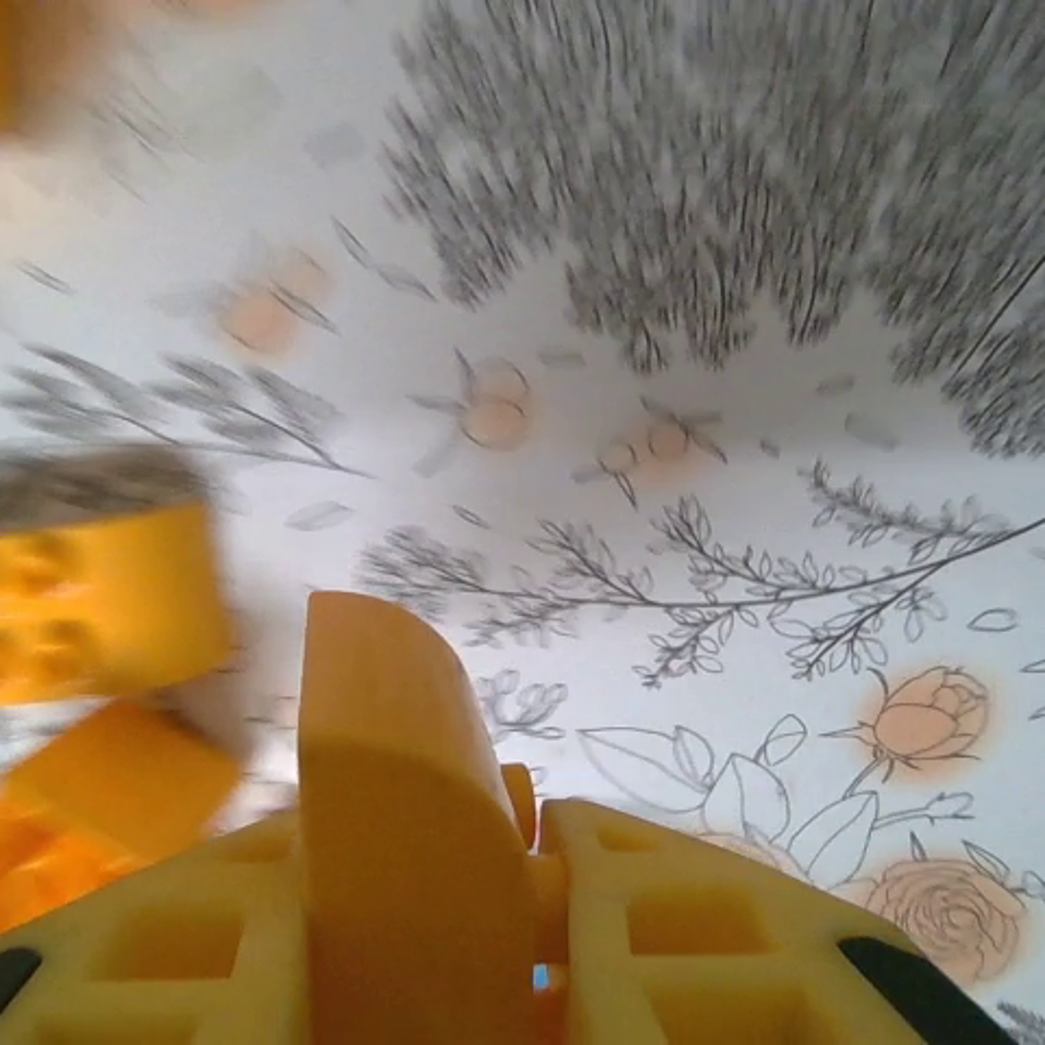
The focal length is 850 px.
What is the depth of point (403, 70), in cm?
14.5
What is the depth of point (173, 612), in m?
0.155
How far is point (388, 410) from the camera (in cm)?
15.6
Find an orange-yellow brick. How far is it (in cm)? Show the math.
Pixel: (105, 608)
Edges: (58, 530), (86, 693)
Apparent size = sqrt((86 - 58)**2 + (693 - 530)**2) = 165 px
Real size ~ 3.0 cm
Depth = focal length * real size / apparent size = 850 * 3.0 / 165 = 15.5 cm
